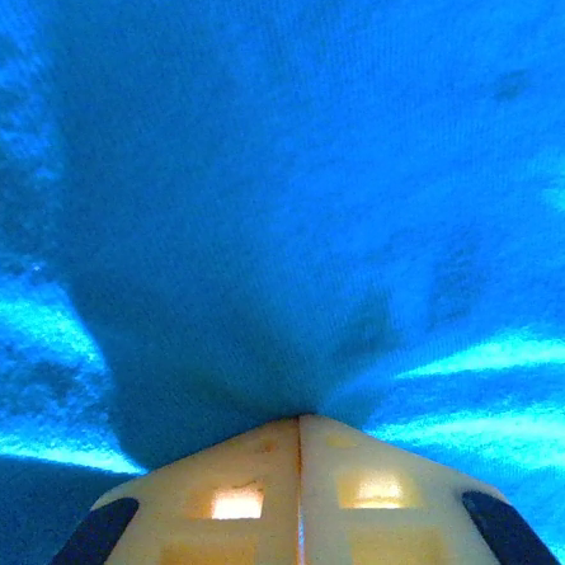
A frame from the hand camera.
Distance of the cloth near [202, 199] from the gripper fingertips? My estimate: 53 millimeters.
